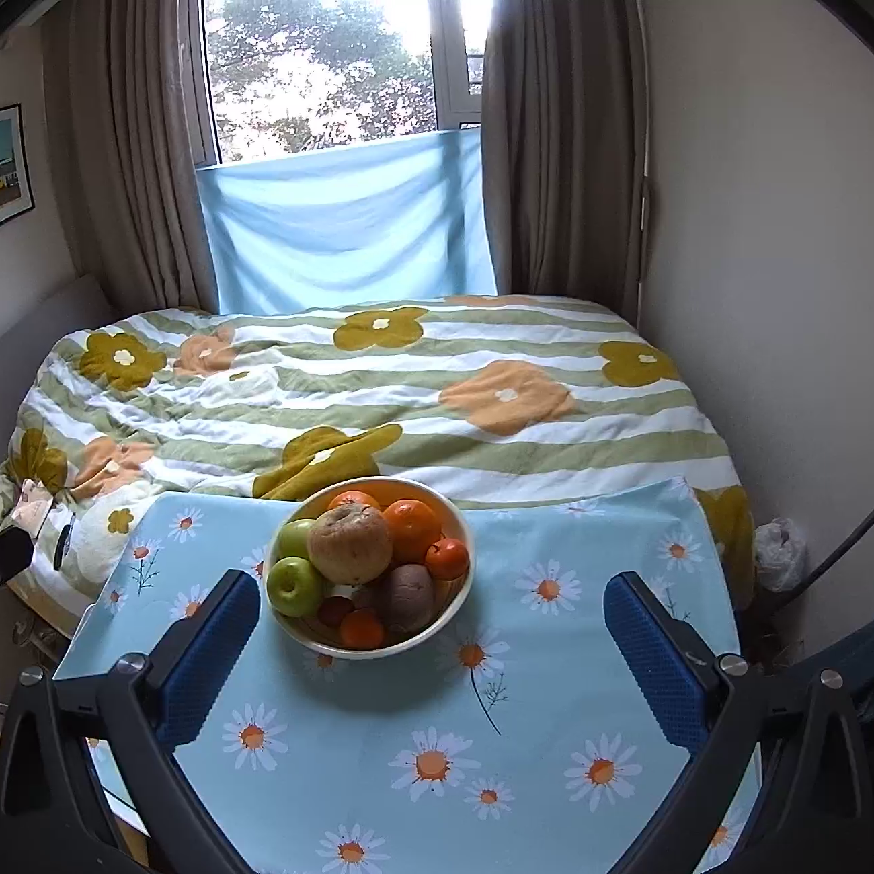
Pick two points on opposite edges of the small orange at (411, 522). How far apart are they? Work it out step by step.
Real size ≈ 6.0 cm
Edges: (406, 499), (422, 562)
Size in the image = √((422 − 406)² + (562 − 499)²) = 65 px
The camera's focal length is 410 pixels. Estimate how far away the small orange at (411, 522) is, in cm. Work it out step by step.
Distance from the camera = focal length × real size / size in the image = 410 × 6.0 / 65 = 37.8 cm
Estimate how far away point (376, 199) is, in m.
1.29
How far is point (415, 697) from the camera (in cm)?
30.0
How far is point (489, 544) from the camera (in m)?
0.41
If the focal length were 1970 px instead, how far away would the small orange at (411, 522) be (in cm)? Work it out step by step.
Distance from the camera = focal length × real size / size in the image = 1970 × 6.0 / 65 = 181.8 cm
